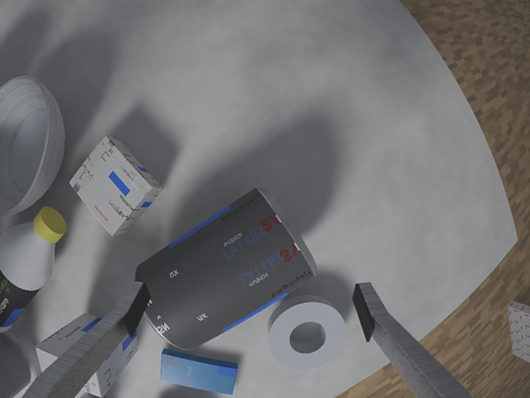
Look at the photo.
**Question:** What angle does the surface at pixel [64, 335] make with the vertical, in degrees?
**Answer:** 0 deg

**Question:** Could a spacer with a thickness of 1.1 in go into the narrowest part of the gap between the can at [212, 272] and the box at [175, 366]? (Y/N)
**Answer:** Y

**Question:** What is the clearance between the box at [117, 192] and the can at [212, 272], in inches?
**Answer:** 1.3 in

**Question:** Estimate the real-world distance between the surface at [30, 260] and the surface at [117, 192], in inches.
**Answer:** 4.1 in

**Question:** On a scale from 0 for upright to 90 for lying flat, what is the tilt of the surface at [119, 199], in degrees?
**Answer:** 90 deg

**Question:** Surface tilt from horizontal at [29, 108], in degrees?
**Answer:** 54 deg

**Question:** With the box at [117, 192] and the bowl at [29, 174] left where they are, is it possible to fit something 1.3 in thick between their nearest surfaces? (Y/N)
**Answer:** N

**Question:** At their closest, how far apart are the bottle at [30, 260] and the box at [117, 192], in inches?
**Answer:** 1.3 in

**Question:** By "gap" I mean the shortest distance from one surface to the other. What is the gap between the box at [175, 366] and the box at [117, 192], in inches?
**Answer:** 4.5 in

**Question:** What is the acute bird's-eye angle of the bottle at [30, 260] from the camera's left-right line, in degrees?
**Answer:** 39 deg

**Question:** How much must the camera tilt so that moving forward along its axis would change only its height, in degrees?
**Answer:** 4 deg

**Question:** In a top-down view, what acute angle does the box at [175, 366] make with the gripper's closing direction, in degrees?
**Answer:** 11 deg

